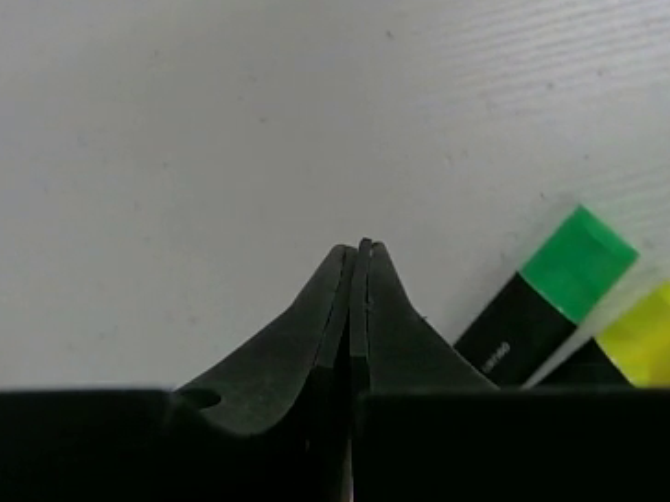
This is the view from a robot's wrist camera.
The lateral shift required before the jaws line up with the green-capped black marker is 2.2 inches to the right.
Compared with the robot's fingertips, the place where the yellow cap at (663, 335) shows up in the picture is lower.
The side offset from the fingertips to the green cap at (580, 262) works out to 2.8 inches to the right.
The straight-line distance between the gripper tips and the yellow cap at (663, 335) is 5.2 inches.
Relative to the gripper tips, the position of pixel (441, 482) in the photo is lower.
